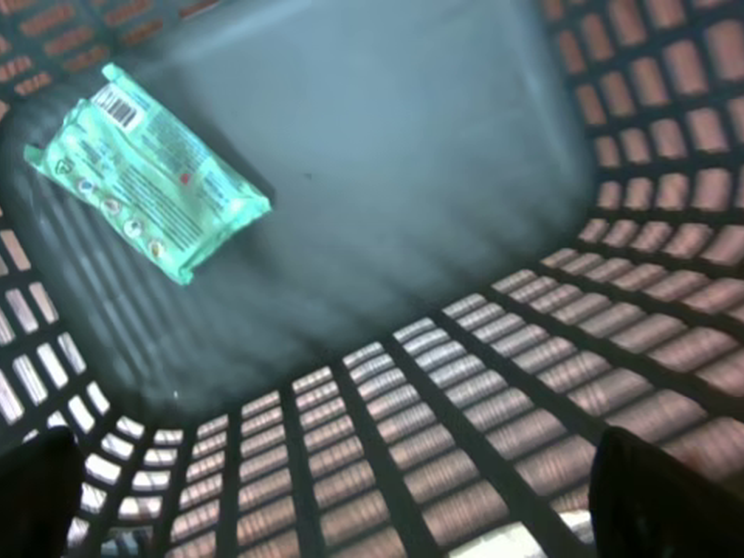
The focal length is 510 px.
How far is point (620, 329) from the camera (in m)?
0.227
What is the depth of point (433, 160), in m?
0.335
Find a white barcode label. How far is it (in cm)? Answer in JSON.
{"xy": [120, 107], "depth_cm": 30.0}
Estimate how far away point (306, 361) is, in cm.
34.4
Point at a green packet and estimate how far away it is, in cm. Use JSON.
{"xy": [123, 155], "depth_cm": 30.2}
